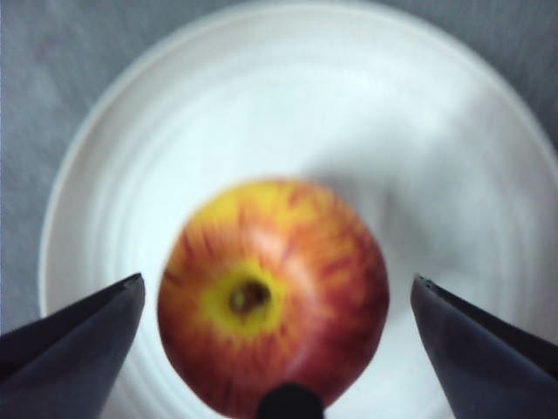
Straight-line check: does the plate at (261, 105) lie more than 20 cm from the fingertips? Write 1 for yes and 0 for no.
=> 0
Judging by the camera view, is the apple at (274, 292) within 6.2 cm of the gripper's fingertips, straight-line? Write 1 for yes and 0 for no.
=> 1
